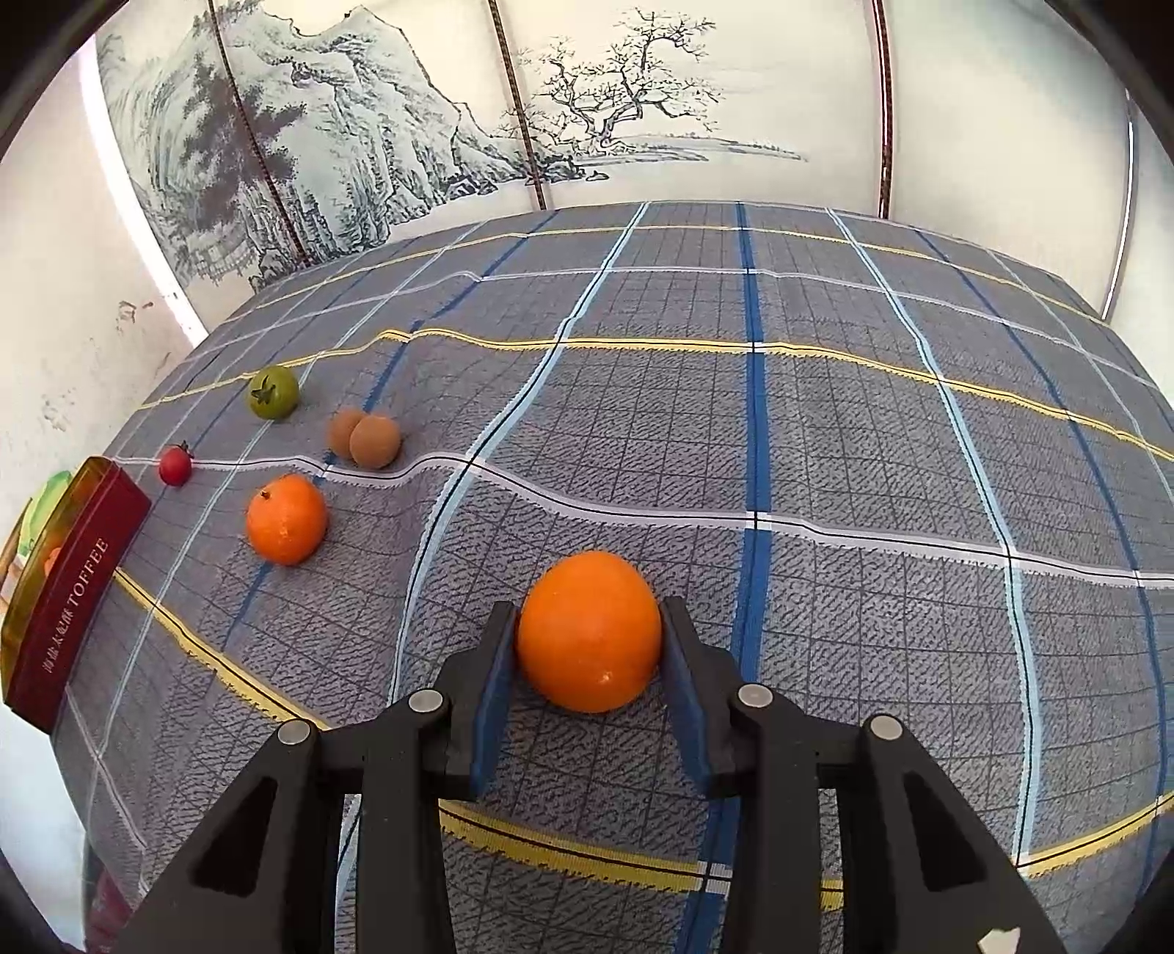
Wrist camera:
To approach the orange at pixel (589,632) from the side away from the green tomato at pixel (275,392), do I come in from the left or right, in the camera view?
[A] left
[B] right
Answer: B
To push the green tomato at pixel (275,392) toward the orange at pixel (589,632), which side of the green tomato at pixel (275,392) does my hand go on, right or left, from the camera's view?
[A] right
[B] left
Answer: B
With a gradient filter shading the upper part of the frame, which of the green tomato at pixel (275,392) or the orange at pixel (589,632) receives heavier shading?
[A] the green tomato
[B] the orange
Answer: A
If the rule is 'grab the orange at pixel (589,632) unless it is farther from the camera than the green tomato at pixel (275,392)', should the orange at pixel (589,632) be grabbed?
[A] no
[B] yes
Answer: B
